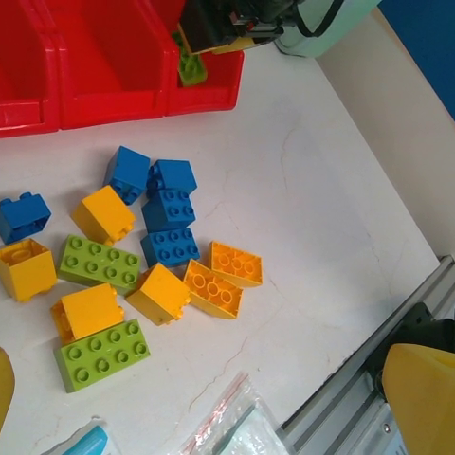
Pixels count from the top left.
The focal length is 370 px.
If objects in the photo were listed from top to bottom, which of the green lego seen at (94, 357) or the blue brick seen at (21, 218) would come earlier?
A: the blue brick
B: the green lego
A
Between saying the blue brick seen at (21, 218) is on the photo's right and saying it is on the photo's left, which is accurate, the first or the second?
A: the second
B: the first
A
With the gripper at the image centre, which of its sides is more likely to bump the green lego seen at (94, 357), left or right?
A: right
B: left
B
After spinning the image a full circle, would the yellow lego seen at (25, 267) lie left or right of centre?
A: left
B: right
A
If a scanner moves across this frame right to left, which of the green lego seen at (94, 357) or the yellow lego seen at (25, 267) gets scanned earlier?
A: the yellow lego
B: the green lego
B
